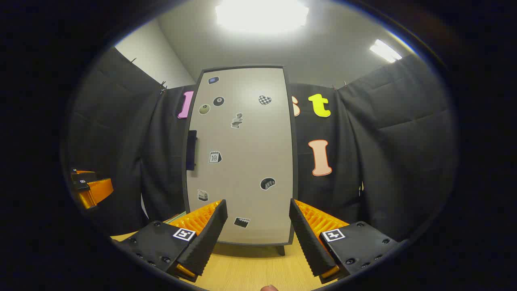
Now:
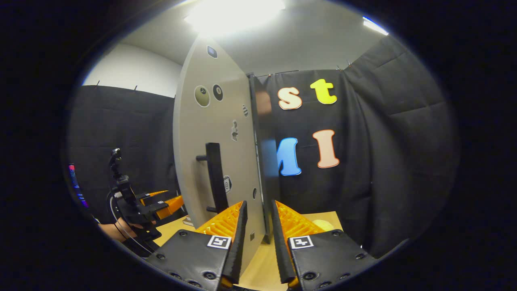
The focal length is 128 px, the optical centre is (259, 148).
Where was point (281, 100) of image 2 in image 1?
hidden
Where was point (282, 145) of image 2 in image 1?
hidden
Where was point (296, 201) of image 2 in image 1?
hidden
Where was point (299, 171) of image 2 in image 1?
hidden
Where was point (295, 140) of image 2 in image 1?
hidden
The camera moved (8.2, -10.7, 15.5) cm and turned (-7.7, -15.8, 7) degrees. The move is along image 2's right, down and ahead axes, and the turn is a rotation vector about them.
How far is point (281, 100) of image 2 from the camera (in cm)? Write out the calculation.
In image 1: hidden, so can't triangulate
Depth by eye ≈ 91.7 cm
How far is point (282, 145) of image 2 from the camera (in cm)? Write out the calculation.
In image 1: hidden, so can't triangulate
Depth by eye ≈ 84.9 cm
